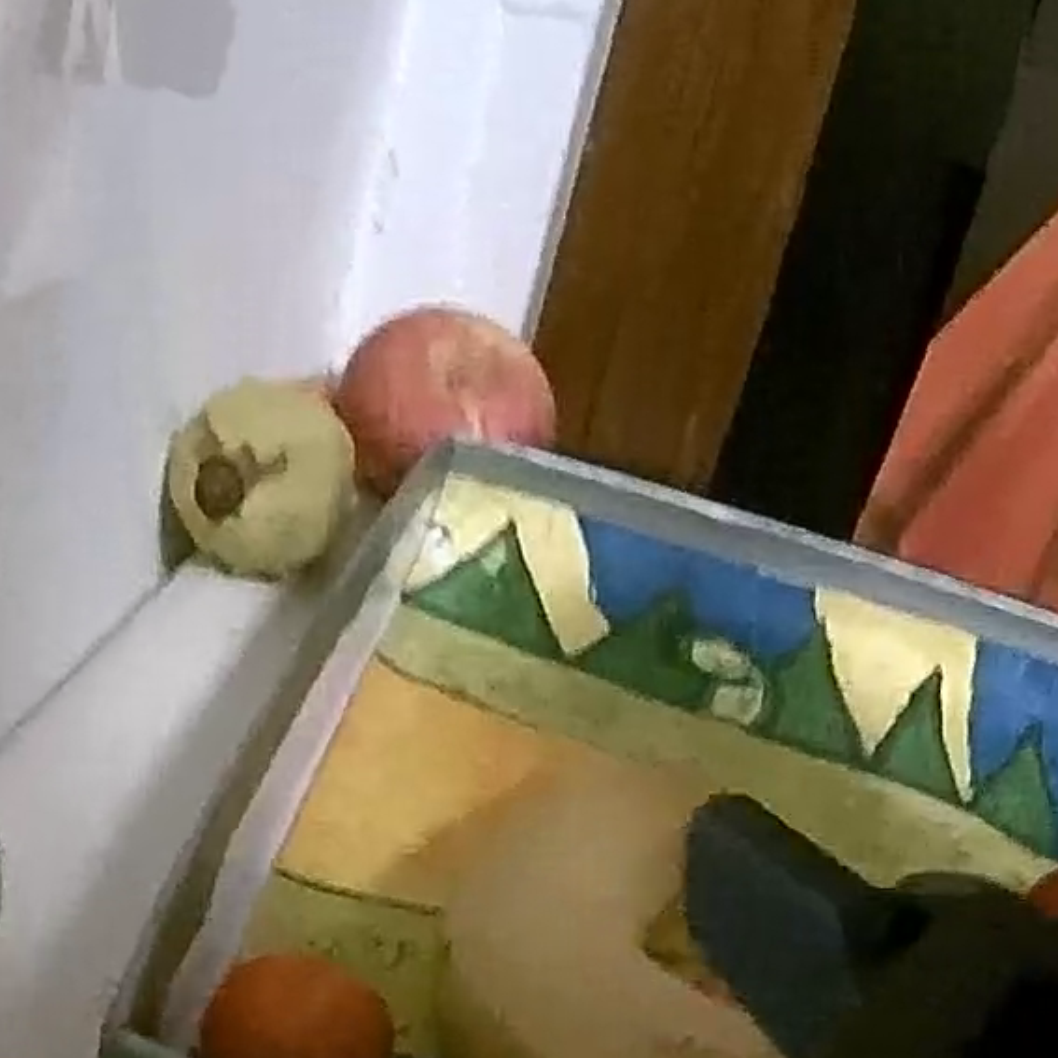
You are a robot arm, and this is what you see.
> To grab the banana from the side while staying clear of the orange located at x=301, y=1021, approach from its right or left side, camera's view?
right
> To put the banana on the opposite side of the pale green fruit located at x=260, y=474 in the camera's view, should it be moved right or left?
left
> If a card slides sideways across the lens and the pale green fruit located at x=260, y=474 is still visible after the red apple is hidden, which side did the card come from, left or right?
right
> To group a napkin with the orange located at x=301, y=1021, which side of the photo, right or left, should it be placed on?
left
> Using a camera frame where z increases straight out from the lens, is the z value of the red apple larger than that of the orange located at x=301, y=1021?
yes
> Dragging both straight at the camera, does the red apple reach it after the banana?
yes
